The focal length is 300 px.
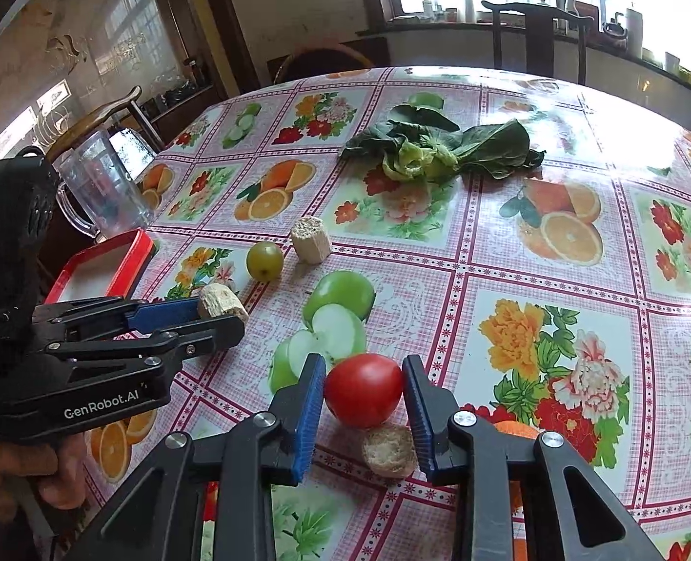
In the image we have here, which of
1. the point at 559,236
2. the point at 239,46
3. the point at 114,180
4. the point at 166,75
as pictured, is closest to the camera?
the point at 559,236

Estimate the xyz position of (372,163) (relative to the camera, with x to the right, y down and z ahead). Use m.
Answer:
(0.023, -0.104, 0.253)

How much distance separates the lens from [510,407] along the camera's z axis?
0.369ft

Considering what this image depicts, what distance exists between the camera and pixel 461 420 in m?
0.074

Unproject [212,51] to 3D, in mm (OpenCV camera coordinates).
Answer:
(-722, -1202, 1124)

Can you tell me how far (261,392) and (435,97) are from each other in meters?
0.324

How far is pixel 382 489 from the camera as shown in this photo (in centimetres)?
10.5

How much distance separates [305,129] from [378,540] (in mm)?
368

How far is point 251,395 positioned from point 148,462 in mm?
96

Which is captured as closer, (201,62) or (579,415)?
(579,415)

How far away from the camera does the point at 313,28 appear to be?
3.951 feet

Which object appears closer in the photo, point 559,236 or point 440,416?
point 440,416

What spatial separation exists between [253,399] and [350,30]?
1.689m

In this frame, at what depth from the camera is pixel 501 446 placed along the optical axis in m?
0.061

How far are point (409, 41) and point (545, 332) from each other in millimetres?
1520

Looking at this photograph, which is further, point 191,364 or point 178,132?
point 178,132

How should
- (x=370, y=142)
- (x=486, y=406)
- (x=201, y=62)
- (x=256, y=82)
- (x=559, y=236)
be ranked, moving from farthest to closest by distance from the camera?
(x=256, y=82) → (x=201, y=62) → (x=370, y=142) → (x=559, y=236) → (x=486, y=406)

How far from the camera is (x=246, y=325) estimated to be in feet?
0.594

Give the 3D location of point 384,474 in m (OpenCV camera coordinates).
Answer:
(0.014, 0.077, 0.100)

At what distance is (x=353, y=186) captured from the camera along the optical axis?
243mm

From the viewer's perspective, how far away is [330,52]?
4.209 feet

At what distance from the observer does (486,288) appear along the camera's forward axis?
6.05 inches

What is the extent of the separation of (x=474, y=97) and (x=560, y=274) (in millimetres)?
229
